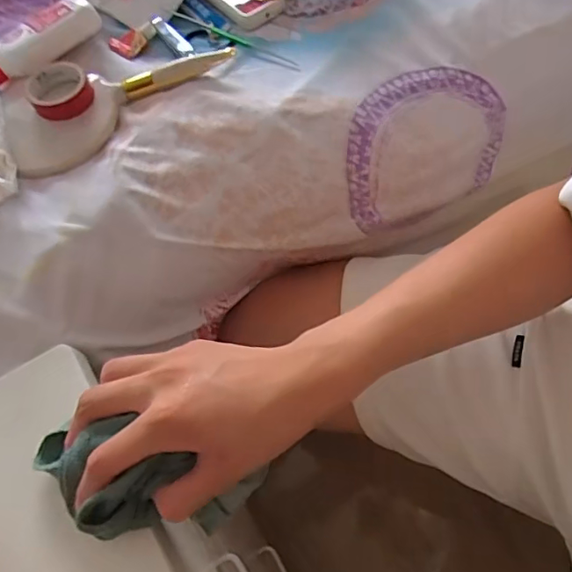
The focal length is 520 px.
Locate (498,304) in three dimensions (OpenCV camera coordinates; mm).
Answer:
(154, 13, 357)

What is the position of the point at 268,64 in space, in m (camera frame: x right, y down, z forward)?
(-0.014, -0.214, 0.509)

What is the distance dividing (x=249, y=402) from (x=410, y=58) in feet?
1.209

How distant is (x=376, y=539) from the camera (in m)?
1.424

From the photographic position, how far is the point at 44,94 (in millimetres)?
495

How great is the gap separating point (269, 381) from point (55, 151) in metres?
0.301

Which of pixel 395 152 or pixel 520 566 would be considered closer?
pixel 395 152

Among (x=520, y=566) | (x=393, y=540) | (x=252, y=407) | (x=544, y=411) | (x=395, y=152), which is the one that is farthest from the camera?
(x=393, y=540)

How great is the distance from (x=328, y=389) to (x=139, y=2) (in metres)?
0.447

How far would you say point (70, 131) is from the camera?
485 mm

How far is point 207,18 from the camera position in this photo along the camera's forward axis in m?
0.546

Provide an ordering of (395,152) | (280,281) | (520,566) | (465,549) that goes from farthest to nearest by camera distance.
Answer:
(465,549) > (520,566) > (280,281) > (395,152)

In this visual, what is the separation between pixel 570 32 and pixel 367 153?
9.75 inches

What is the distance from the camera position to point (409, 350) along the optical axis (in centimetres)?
34.1

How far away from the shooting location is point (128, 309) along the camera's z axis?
1.505 ft

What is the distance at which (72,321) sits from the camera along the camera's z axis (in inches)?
17.07

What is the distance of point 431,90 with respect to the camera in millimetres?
487

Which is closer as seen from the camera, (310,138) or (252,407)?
(252,407)

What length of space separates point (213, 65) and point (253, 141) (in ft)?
0.313

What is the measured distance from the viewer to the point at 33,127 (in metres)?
0.493

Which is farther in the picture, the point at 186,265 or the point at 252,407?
the point at 186,265

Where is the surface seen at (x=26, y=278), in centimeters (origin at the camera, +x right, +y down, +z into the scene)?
(-19.6, -0.5, 42.9)

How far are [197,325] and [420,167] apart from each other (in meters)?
0.267
